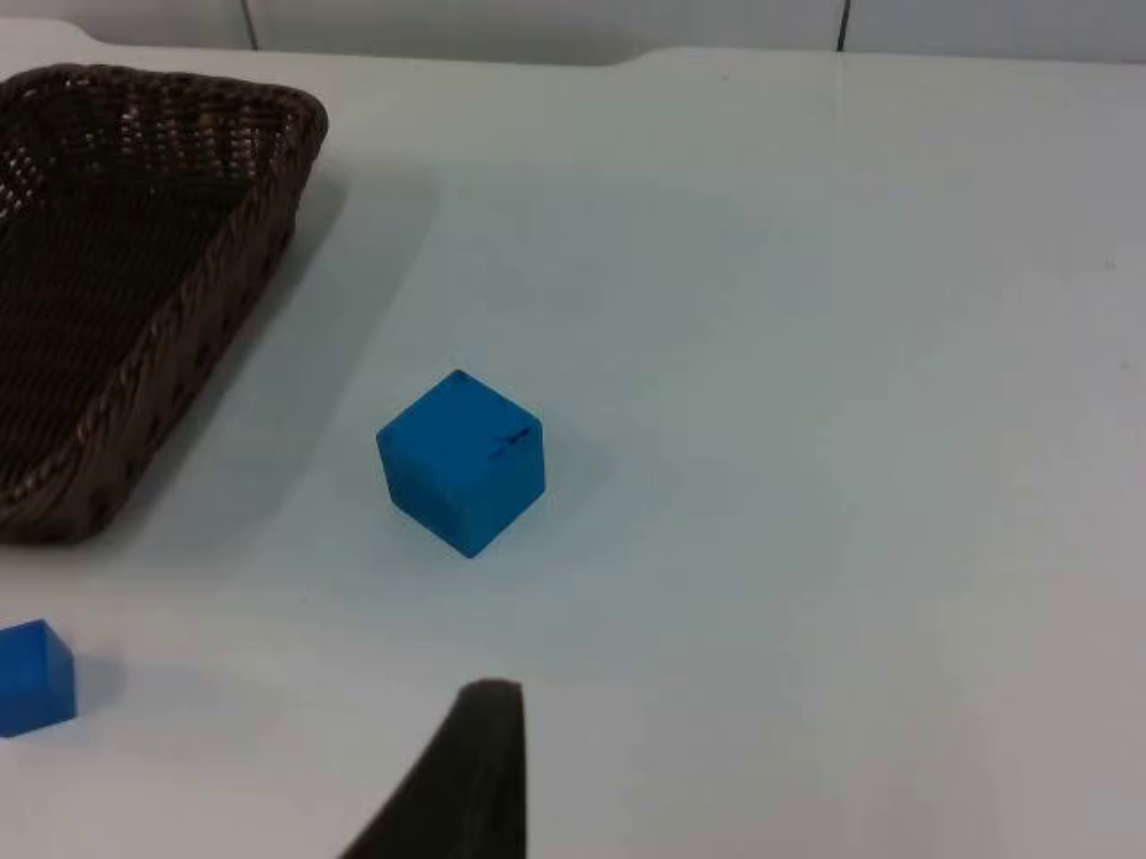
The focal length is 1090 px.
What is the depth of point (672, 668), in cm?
43.2
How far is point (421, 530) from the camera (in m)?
0.48
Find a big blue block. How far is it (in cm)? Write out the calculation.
Pixel: (462, 460)
Endpoints: (414, 405), (516, 515)
Span in pixels = √((516 - 414)² + (515 - 405)²) = 150 px
True span ≈ 6.5 cm
Distance from the camera = focal length × true span / span in pixels = 1090 × 6.5 / 150 = 47.2 cm
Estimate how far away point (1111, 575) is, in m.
0.46
